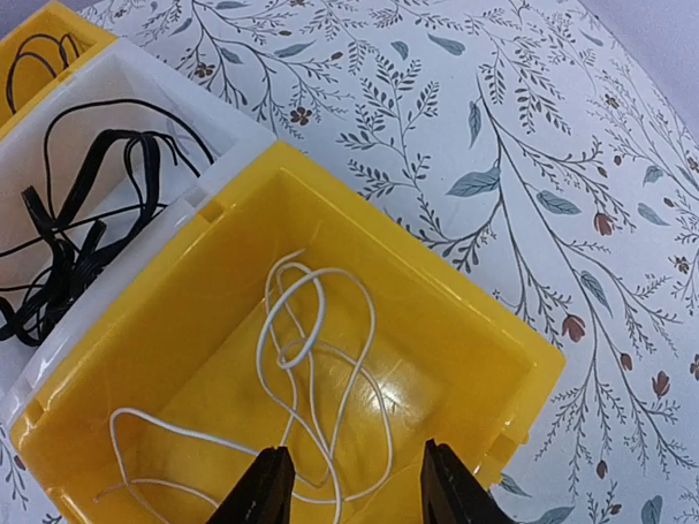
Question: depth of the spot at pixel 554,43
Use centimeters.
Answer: 27.6 cm

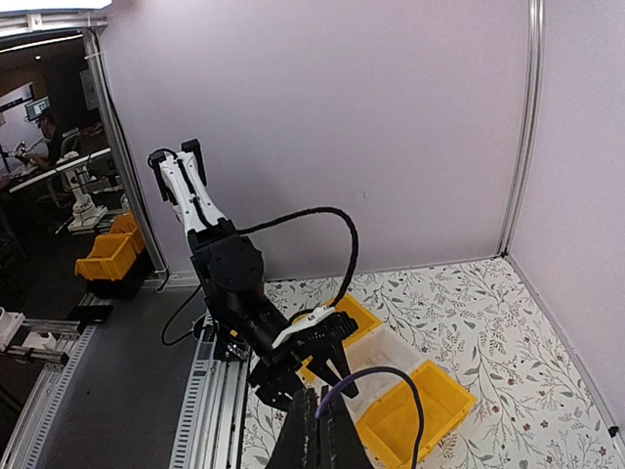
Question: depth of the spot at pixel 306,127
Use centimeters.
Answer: 72.4 cm

